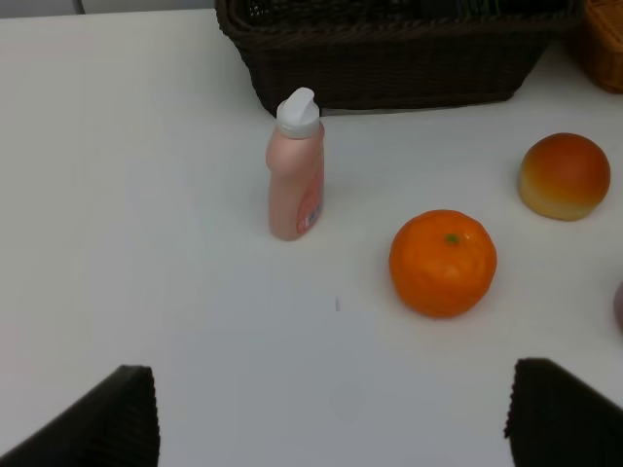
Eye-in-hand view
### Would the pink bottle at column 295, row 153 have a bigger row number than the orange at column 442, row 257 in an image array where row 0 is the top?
No.

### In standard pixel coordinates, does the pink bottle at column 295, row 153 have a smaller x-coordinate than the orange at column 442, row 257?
Yes.

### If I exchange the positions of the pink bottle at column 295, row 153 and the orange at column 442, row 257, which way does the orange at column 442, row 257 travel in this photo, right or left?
Left.

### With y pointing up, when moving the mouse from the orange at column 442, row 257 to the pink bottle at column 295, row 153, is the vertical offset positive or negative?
Positive.

